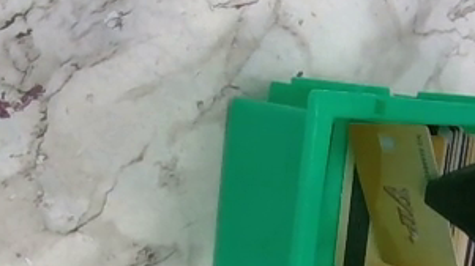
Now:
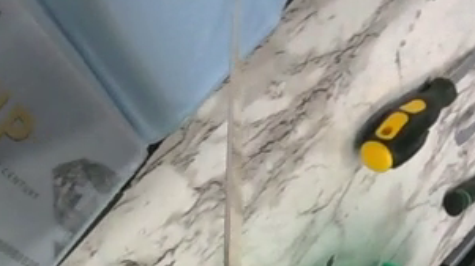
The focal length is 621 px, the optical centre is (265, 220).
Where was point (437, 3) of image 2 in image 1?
out of view
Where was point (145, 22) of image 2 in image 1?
out of view
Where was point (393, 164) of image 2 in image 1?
out of view
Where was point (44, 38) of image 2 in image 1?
out of view
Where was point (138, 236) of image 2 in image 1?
out of view
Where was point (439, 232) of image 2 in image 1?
out of view
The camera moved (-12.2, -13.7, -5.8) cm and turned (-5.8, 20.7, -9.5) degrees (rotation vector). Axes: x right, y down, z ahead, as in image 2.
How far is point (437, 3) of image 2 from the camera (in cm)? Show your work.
In image 1: out of view, so can't triangulate
Depth by eye: about 32.9 cm
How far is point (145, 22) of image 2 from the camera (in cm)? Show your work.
In image 1: out of view, so can't triangulate
Depth by eye: about 17.2 cm
